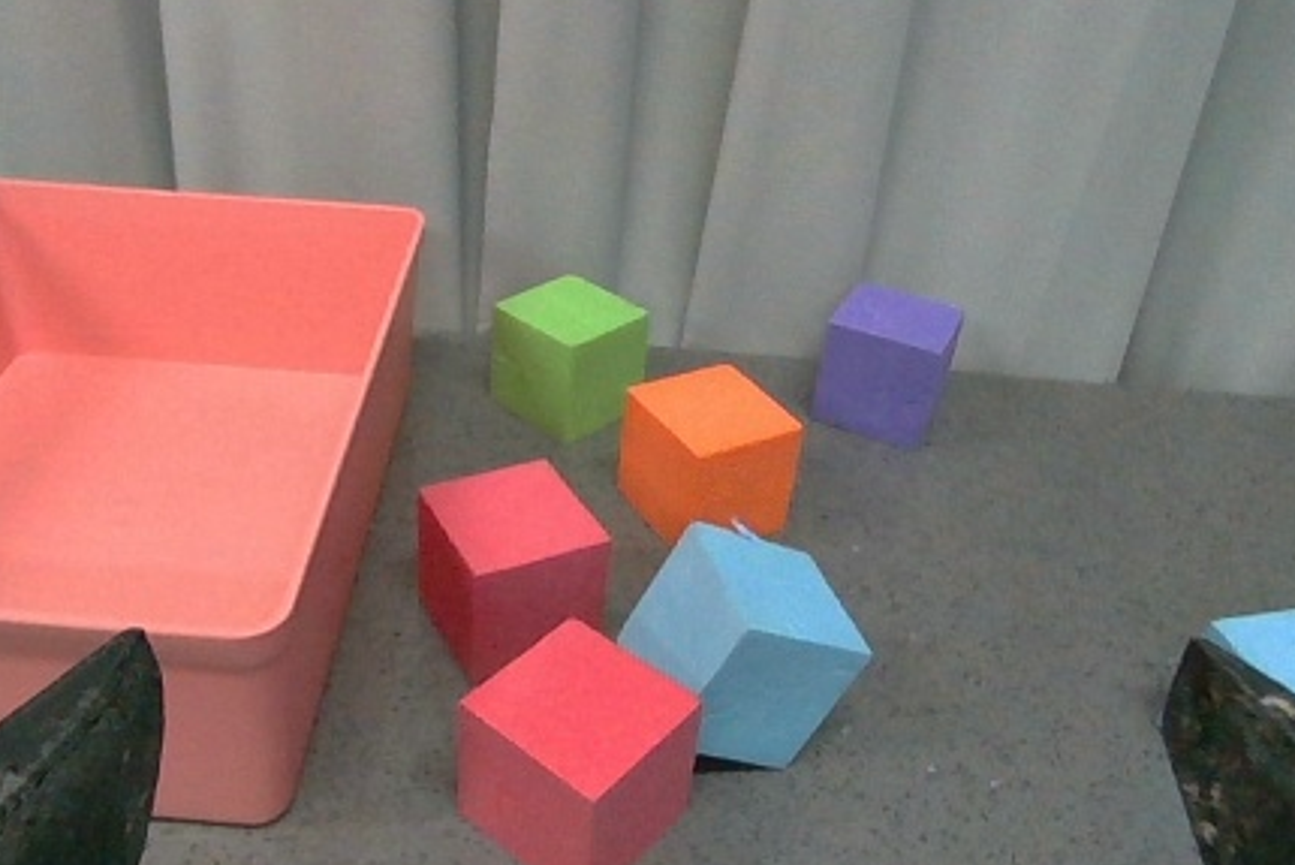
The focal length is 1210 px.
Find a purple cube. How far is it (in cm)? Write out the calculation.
Pixel: (889, 336)
Edges: (865, 433), (903, 293)
Size in pixels = sqrt((903 - 865)^2 + (433 - 293)^2) = 145 px
Real size: about 7.9 cm
Distance from the camera = focal length * real size / size in pixels = 1210 * 7.9 / 145 = 65.9 cm
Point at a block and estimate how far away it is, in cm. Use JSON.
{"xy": [576, 739], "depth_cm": 39.0}
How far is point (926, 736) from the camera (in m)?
0.48
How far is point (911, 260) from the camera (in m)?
0.70
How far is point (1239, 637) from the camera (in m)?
0.45
